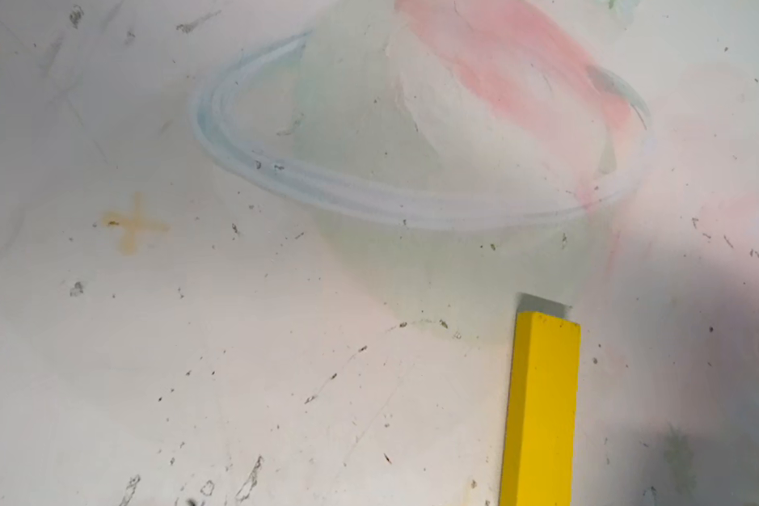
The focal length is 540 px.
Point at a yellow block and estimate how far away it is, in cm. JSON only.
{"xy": [546, 355], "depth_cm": 26.4}
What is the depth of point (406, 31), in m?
0.287
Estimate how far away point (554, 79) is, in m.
0.323
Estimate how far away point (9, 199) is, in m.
0.202
